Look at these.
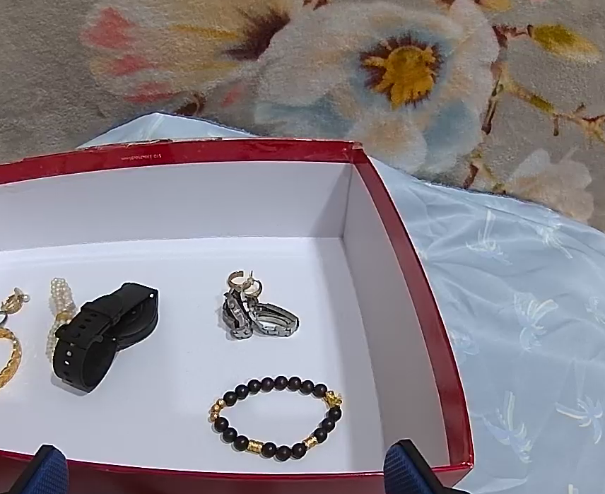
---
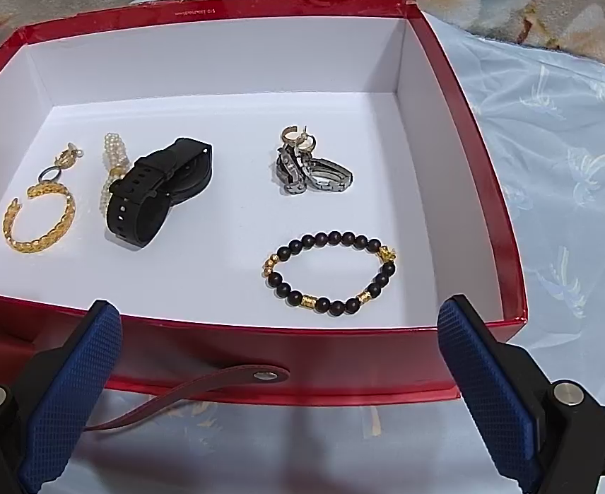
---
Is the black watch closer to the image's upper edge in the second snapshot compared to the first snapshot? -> yes
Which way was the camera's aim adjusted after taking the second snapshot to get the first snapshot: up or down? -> up
